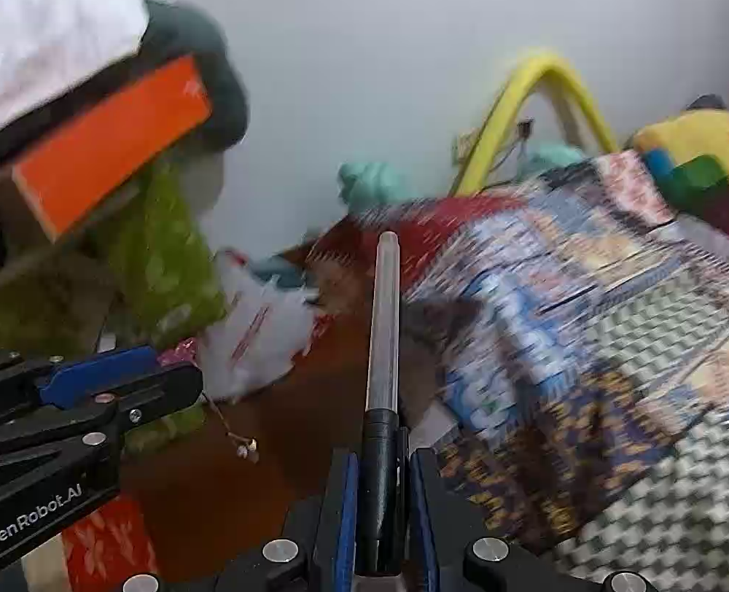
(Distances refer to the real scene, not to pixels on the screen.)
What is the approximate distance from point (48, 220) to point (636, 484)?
598 mm

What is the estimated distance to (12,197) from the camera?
35.5cm

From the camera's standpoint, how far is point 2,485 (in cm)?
7.8

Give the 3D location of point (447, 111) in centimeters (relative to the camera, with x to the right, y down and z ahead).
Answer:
(22.9, -53.1, 119.1)

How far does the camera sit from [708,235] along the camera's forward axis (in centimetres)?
60.0

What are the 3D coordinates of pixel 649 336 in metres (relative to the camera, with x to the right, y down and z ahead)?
(0.299, 0.034, 0.403)

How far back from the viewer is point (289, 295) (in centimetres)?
97.1

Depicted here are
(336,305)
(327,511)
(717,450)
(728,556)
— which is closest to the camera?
(327,511)

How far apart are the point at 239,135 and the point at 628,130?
60.48 inches

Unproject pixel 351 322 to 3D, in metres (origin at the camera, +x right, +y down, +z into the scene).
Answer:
(-0.032, 0.066, 1.116)

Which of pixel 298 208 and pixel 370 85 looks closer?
pixel 370 85

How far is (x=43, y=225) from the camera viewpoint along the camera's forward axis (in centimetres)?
36.4

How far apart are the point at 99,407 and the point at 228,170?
3.324 ft

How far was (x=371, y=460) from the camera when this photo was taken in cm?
11.0

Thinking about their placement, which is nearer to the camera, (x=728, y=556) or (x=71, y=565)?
(x=728, y=556)

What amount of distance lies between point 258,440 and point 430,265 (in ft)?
1.969

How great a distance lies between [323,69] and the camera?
3.241 ft

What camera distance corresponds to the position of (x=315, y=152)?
1112 millimetres

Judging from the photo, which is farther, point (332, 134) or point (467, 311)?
point (332, 134)

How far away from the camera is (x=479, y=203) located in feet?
1.700

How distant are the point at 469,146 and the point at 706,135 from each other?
2.416 feet

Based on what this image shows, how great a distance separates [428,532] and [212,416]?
3.142 feet

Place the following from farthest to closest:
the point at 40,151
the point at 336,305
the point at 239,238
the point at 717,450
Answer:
the point at 239,238
the point at 336,305
the point at 40,151
the point at 717,450
